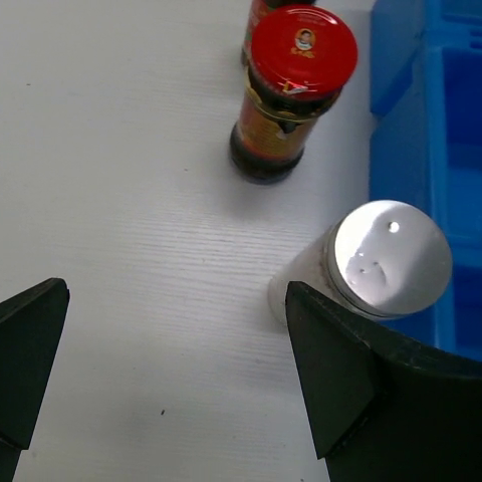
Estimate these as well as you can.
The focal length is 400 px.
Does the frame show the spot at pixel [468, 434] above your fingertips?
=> No
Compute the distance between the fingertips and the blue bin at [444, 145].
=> 206 millimetres
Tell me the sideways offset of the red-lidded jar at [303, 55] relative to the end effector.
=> Right 73 millimetres
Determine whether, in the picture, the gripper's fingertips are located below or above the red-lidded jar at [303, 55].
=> Below
